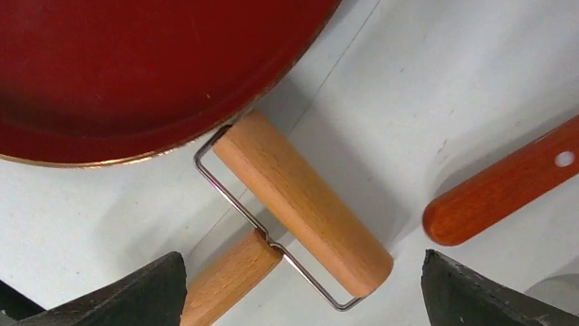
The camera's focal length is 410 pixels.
If the orange handle at pixel (553, 159) were spun around to face directly toward the light wooden handle at pixel (255, 150), which side of the picture would it be facing, right or left?
1) left
2) right
1) left
Splitting the picture with one vertical line so the light wooden handle at pixel (255, 150) and the orange handle at pixel (553, 159) land on different sides, which side gets the light wooden handle at pixel (255, 150): right or left?
1) left
2) right
1) left
